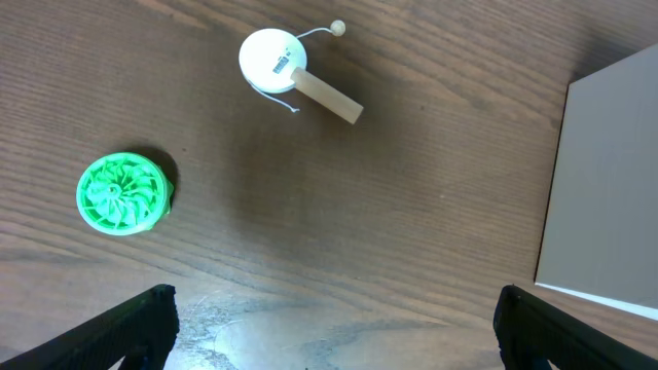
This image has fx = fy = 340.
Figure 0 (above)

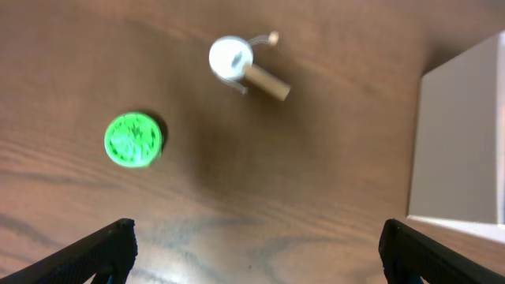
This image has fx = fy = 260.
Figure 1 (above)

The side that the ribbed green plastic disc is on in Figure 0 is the left.
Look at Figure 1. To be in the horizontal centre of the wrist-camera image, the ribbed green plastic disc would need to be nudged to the right.
